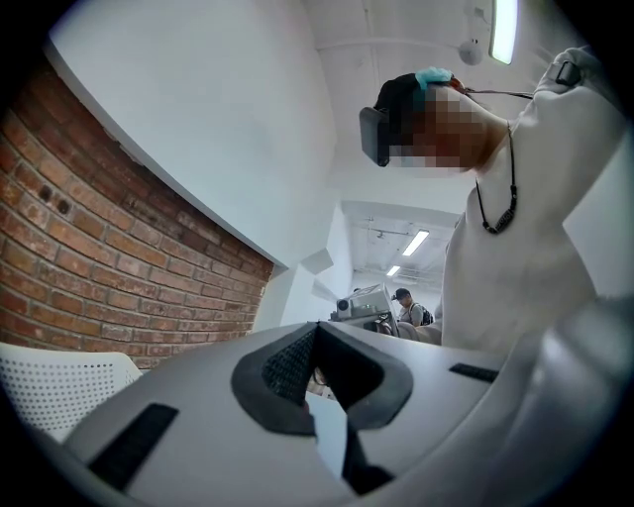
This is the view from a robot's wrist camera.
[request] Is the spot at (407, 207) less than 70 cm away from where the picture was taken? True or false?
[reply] False
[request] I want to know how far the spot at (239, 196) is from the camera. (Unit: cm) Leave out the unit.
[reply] 53.4
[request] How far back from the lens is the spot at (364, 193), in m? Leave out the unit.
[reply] 1.256
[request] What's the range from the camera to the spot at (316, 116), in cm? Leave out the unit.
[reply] 100.1
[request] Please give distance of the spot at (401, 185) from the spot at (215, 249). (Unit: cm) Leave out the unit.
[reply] 149.8
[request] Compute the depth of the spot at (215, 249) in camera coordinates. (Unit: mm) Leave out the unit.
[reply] 603
